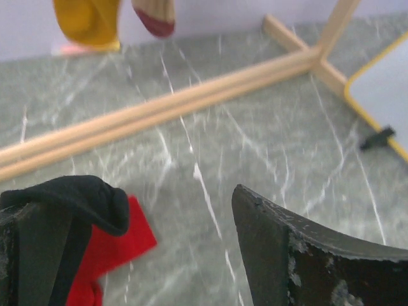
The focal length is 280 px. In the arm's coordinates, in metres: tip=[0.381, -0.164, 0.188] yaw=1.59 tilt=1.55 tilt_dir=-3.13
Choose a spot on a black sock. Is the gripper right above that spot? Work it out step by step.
Black sock: at (78, 194)
Going straight down, the gripper lands at: (150, 272)
Offset right in the image ≈ -0.039 m
Offset up in the image ≈ -0.004 m
Image right, in the arm's axes = (cos(yaw), sin(yaw)) = (cos(1.59), sin(1.59)) = (-0.019, 1.000)
Image up, in the arm's axes = (-sin(yaw), cos(yaw)) = (-1.000, -0.019)
Move = offset right × image right + offset up × image up = -0.039 × (-0.019, 1.000) + (-0.004) × (-1.000, -0.019) = (0.005, -0.039) m
New position = tip + move = (0.381, -0.164) + (0.005, -0.039) = (0.386, -0.203) m
Length of the move = √(0.005² + (-0.039)²) = 0.039 m
Lined up (within 0.02 m)? 0.039 ≥ 0.02, so no
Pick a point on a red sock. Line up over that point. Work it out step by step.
Red sock: at (117, 245)
Going straight down, the gripper lands at: (150, 272)
Offset right in the image ≈ -0.035 m
Offset up in the image ≈ 0.020 m
Image right, in the arm's axes = (cos(yaw), sin(yaw)) = (cos(1.59), sin(1.59)) = (-0.019, 1.000)
Image up, in the arm's axes = (-sin(yaw), cos(yaw)) = (-1.000, -0.019)
Move = offset right × image right + offset up × image up = -0.035 × (-0.019, 1.000) + 0.020 × (-1.000, -0.019) = (-0.019, -0.035) m
New position = tip + move = (0.381, -0.164) + (-0.019, -0.035) = (0.362, -0.199) m
Length of the move = √((-0.019)² + (-0.035)²) = 0.040 m
Lined up before moving (within 0.02 m)? 0.040 ≥ 0.02, so no
